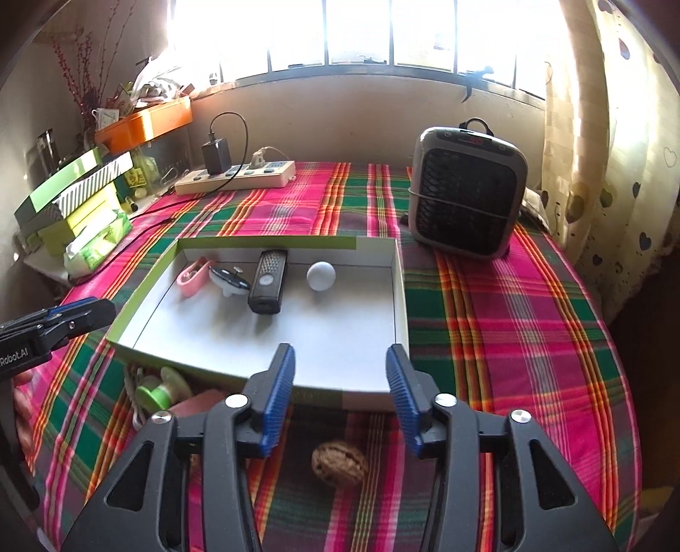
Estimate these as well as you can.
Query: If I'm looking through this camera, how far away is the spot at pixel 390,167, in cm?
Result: About 47.8 cm
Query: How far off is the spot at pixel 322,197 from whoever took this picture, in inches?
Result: About 14.9 in
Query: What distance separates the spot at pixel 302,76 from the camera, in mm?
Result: About 436 mm
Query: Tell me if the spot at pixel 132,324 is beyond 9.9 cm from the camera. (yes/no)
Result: Yes
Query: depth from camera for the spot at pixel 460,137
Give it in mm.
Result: About 190 mm
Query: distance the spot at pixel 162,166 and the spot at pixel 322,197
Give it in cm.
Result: About 45.4 cm
